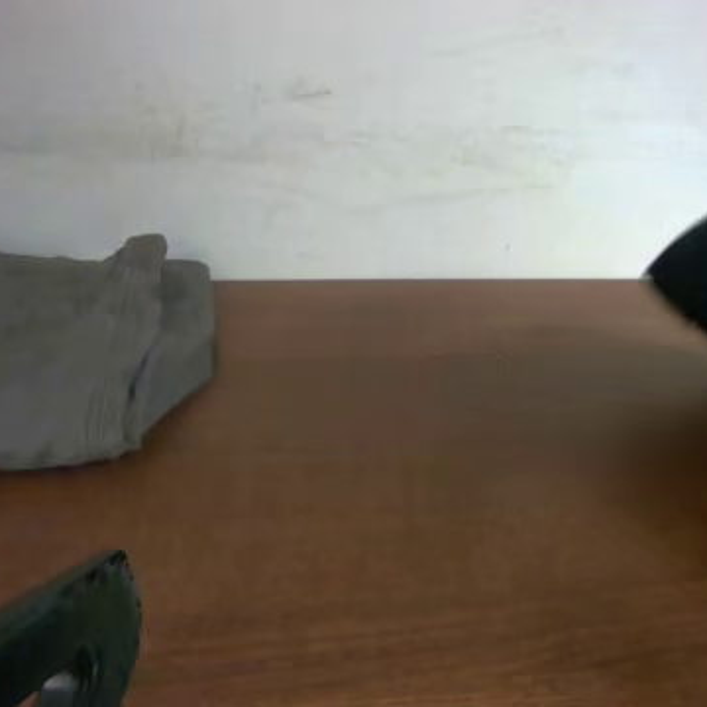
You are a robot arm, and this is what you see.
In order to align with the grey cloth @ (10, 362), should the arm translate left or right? Left, judging by the image.
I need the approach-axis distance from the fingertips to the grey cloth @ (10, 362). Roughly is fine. Around 30 cm forward.
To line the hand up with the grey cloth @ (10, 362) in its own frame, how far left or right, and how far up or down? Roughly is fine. Go 29 cm left and 11 cm down.
